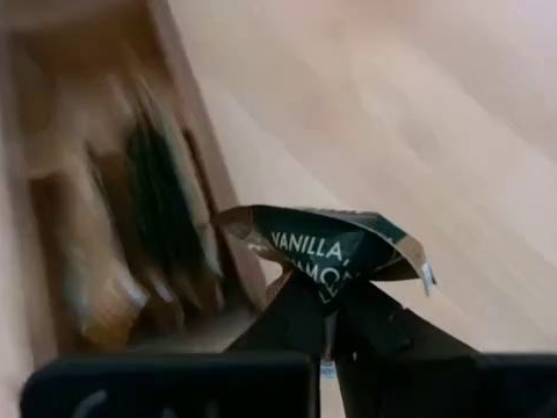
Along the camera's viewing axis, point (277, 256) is 0.100 m out.
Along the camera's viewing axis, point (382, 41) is 0.213 m out.
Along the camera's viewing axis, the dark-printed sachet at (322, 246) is 0.091 m out.
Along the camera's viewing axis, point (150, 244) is 0.179 m out.
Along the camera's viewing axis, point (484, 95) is 0.200 m out.
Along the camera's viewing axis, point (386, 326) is 0.067 m out.
